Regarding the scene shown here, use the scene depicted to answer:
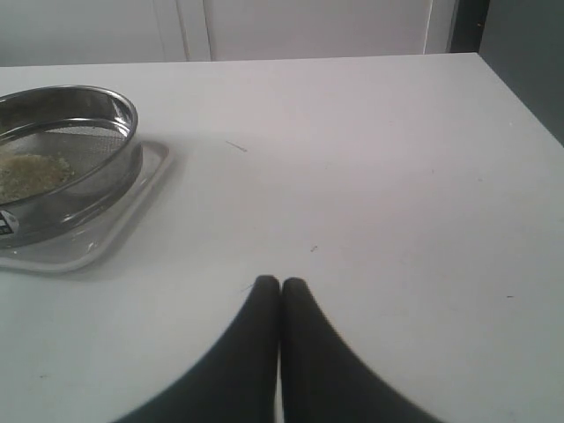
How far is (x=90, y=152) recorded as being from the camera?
46.6cm

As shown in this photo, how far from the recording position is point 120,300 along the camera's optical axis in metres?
0.318

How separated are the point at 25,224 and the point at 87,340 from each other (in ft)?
0.389

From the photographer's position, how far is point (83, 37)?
0.902 meters

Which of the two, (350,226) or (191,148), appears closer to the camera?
(350,226)

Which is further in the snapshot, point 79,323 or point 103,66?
point 103,66

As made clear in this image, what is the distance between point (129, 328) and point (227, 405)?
0.262 m

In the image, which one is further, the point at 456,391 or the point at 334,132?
the point at 334,132

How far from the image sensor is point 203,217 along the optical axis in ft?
1.266

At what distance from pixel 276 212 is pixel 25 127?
30.7 centimetres

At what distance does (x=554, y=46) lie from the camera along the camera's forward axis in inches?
18.83

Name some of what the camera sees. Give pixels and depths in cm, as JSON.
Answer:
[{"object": "sieve", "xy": [89, 176], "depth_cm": 35.5}]

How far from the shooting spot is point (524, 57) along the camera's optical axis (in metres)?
0.553

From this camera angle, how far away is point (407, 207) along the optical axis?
38.0cm

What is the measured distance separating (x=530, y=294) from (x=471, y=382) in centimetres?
8.7

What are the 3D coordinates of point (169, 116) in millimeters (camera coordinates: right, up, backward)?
(-140, 95, -550)

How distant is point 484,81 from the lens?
0.571 m

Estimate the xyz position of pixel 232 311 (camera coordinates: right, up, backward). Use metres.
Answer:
(-0.033, -0.083, -0.301)
